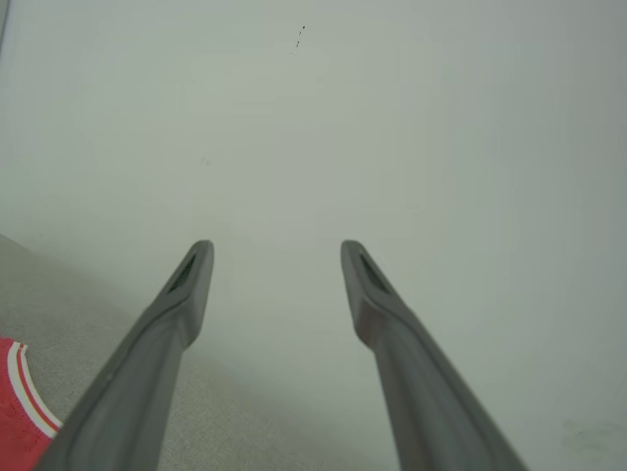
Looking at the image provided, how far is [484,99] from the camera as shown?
0.490 meters

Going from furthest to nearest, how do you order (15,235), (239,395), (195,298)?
(15,235)
(239,395)
(195,298)

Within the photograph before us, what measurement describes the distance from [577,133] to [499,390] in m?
0.388

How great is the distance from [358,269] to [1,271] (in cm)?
57.3

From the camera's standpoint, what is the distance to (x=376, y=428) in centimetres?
55.3

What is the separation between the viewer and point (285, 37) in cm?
53.9

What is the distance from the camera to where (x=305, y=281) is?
558mm

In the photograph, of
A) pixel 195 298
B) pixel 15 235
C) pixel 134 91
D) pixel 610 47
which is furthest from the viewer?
pixel 15 235

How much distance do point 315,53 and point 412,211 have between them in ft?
1.007

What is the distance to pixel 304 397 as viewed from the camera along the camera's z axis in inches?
22.61

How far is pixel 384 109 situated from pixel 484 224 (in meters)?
0.233

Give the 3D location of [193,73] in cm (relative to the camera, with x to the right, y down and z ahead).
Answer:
(-22.8, -31.0, 57.5)

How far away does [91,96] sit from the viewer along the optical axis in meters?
0.623

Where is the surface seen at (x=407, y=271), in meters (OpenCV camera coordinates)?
(0.147, 0.057, 0.526)

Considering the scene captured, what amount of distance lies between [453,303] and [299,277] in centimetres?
24.5

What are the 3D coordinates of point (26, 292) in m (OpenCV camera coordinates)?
(-0.402, 0.081, 0.390)

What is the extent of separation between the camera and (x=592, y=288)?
481 millimetres

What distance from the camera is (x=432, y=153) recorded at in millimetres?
510

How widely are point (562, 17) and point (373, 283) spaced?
1.948ft

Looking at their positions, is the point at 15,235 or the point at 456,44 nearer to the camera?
the point at 456,44

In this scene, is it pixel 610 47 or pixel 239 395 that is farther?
pixel 610 47

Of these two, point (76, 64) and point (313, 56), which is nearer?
point (313, 56)

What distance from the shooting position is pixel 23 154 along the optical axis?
26.66 inches
